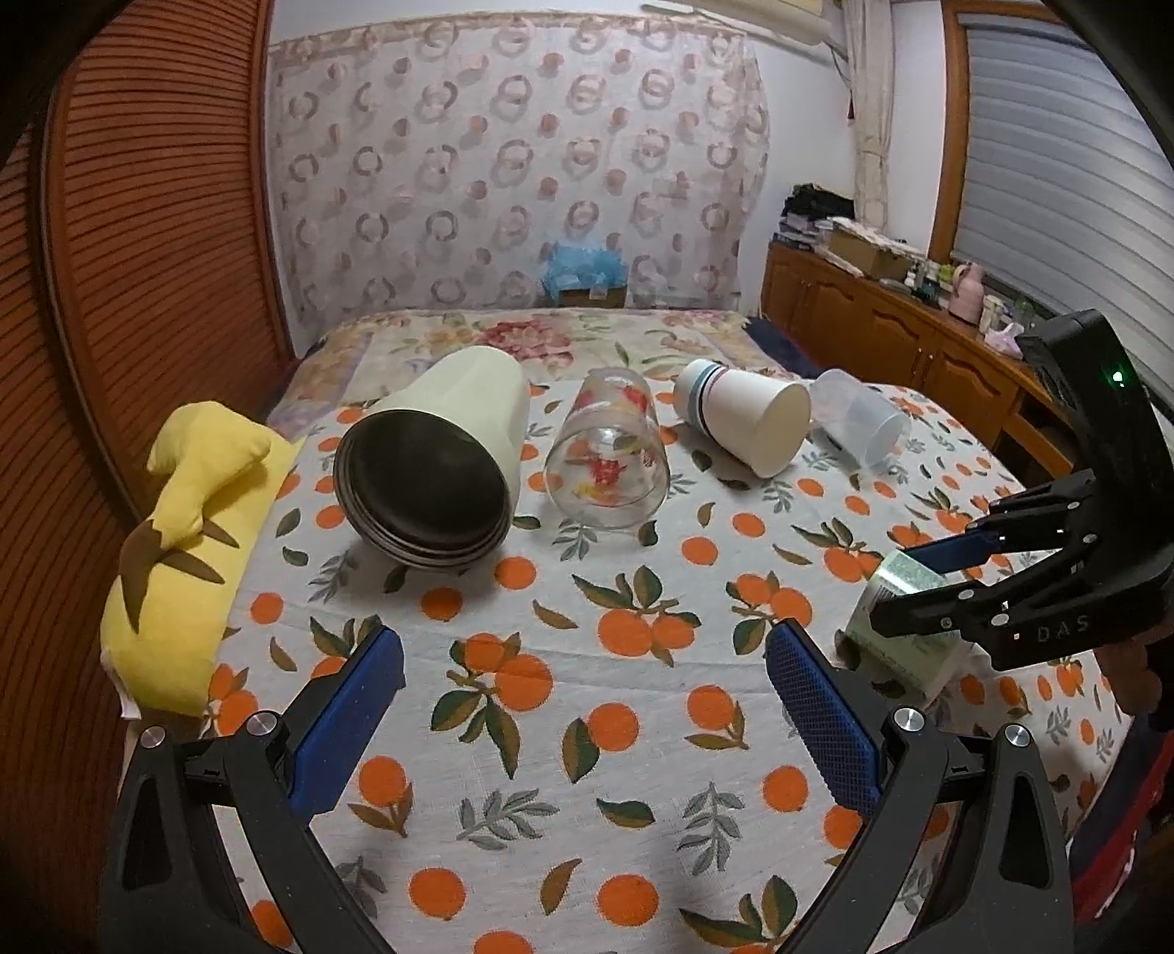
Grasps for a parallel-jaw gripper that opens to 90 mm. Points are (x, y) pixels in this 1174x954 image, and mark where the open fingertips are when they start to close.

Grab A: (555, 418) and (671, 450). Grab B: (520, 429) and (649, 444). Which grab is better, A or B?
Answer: A

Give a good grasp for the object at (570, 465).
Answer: [[553, 431], [665, 432]]

